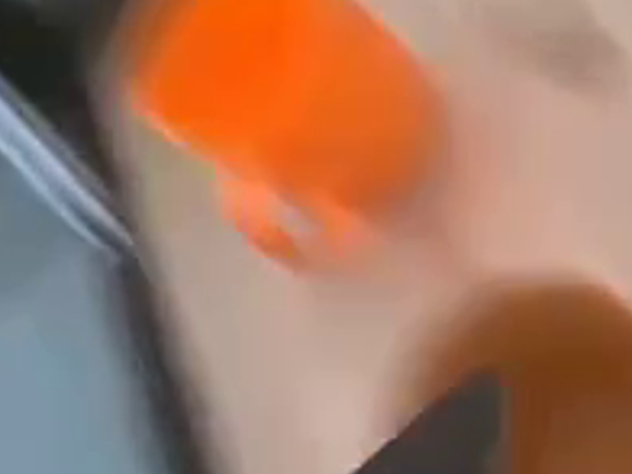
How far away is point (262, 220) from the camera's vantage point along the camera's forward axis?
1.283ft

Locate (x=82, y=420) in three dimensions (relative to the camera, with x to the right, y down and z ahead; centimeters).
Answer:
(-10.7, 8.7, 53.3)

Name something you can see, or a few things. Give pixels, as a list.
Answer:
- smaller orange-red mug (278, 75)
- brown-orange mug (549, 424)

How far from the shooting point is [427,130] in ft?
1.458

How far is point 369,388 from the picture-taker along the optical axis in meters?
0.422

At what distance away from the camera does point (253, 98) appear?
415 mm

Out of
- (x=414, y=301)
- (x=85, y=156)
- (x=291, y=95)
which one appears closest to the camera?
(x=291, y=95)

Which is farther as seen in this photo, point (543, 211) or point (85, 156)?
point (85, 156)

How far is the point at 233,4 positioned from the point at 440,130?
9.6 cm

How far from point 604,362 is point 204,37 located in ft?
0.691

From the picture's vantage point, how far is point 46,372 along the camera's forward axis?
567mm

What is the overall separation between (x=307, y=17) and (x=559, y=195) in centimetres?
11.4

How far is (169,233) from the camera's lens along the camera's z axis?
521 millimetres

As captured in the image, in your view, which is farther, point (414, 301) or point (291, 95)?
point (414, 301)

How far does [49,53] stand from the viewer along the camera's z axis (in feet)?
1.973

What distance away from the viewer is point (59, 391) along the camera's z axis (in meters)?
0.555

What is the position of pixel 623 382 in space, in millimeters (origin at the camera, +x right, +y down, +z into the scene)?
(86, 41, 285)

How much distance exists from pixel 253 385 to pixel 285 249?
2.98 inches
